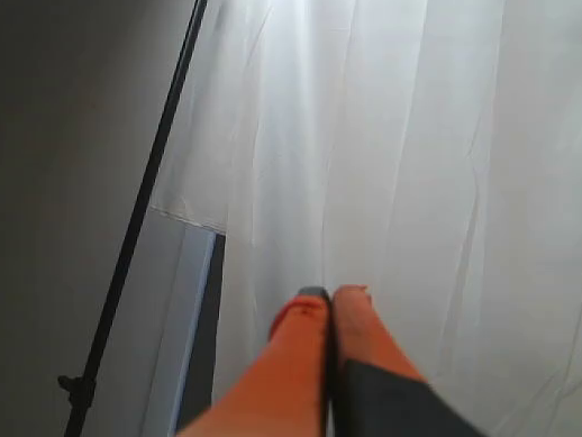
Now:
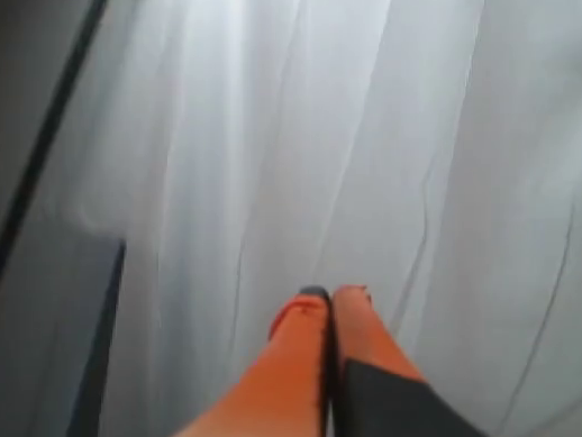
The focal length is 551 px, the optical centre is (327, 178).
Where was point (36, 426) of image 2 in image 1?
[140, 425]
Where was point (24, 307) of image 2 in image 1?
[129, 313]
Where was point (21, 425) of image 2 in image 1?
[127, 425]
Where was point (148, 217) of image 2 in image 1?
[242, 204]
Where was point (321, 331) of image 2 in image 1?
on the gripper
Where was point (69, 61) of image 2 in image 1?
[176, 83]
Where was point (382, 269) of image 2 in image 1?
[442, 226]
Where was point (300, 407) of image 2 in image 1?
on the gripper
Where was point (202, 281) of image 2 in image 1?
[290, 253]
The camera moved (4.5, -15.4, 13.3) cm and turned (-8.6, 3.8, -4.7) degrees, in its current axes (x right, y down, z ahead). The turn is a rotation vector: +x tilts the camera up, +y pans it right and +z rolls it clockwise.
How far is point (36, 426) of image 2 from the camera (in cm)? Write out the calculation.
Match in image 1: (140, 425)
Lens distortion: small
Without the rotation = (140, 425) rotated by (8.6, -3.8, 4.7) degrees = (93, 319)
Shift in y = 319 - 426 = -107 px
Pixels from centre = 319 - 178 = 141 px
Depth = (focal length * move down - pixels from centre * move ahead) / shift = (551 * (-15.4) - 141 * 13.3) / (-107) = (-8485.4 - 1875.3) / (-107) = -10360.7 / (-107) = 96.8 cm
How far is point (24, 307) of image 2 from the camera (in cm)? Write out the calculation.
Match in image 1: (129, 313)
Lens distortion: small
Without the rotation = (129, 313) rotated by (8.6, -3.8, 4.7) degrees = (85, 212)
Shift in y = 212 - 307 = -95 px
Pixels from centre = 212 - 178 = 34 px
Depth = (focal length * move down - pixels from centre * move ahead) / shift = (551 * (-15.4) - 34 * 13.3) / (-95) = (-8485.4 - 452.2) / (-95) = -8937.6 / (-95) = 94.1 cm
